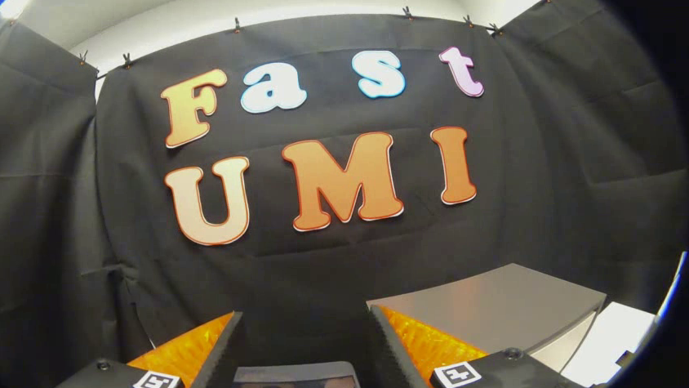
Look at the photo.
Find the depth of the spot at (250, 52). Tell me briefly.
About 471 mm.
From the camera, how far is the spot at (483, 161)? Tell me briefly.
About 512 mm from the camera.
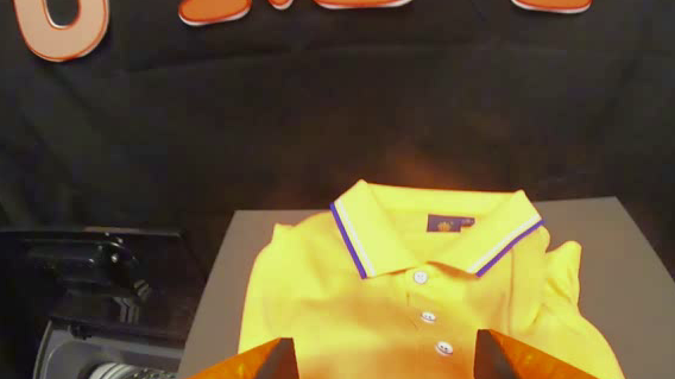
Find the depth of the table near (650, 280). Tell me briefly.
About 241 mm.
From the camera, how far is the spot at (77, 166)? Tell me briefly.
About 787 mm from the camera.
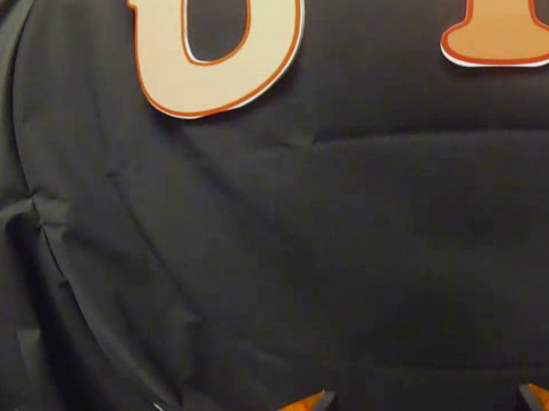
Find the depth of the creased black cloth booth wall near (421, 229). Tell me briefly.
About 371 mm.
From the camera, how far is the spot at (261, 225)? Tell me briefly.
About 466 mm from the camera.
